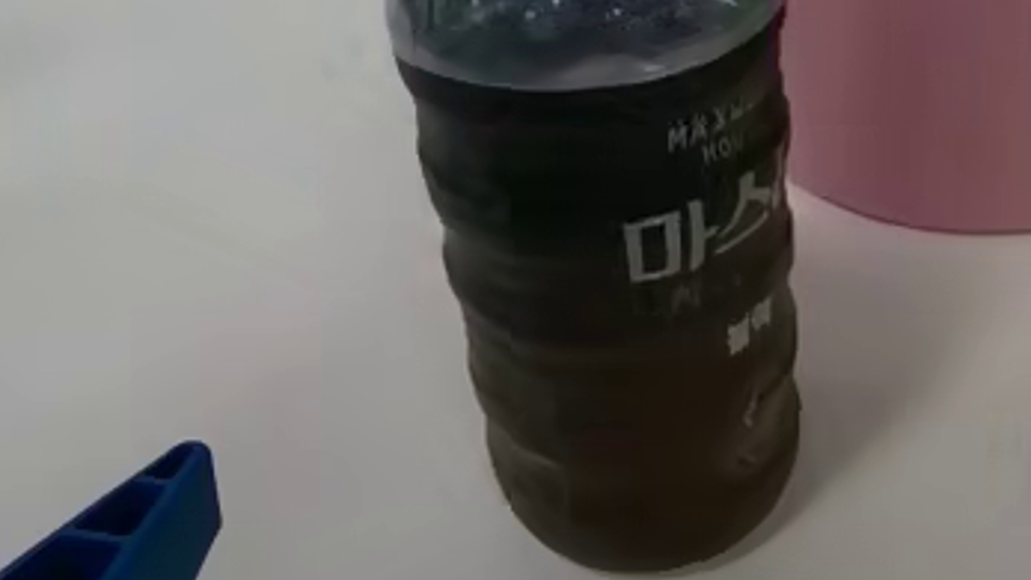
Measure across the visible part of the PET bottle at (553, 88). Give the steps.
Physical size ≈ 6.2 cm
Endpoints: (416, 121), (780, 35)
Apparent size = √((780 − 416)² + (121 − 35)²) = 374 px
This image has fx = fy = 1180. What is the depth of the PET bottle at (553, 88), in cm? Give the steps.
Distance from the camera = focal length × physical size ÷ apparent size = 1180 × 6.2 ÷ 374 = 19.6 cm
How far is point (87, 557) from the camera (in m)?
0.123
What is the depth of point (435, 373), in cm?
30.0
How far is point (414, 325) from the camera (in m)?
0.315
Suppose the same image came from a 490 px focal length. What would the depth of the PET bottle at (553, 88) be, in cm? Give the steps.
Distance from the camera = focal length × physical size ÷ apparent size = 490 × 6.2 ÷ 374 = 8.1 cm
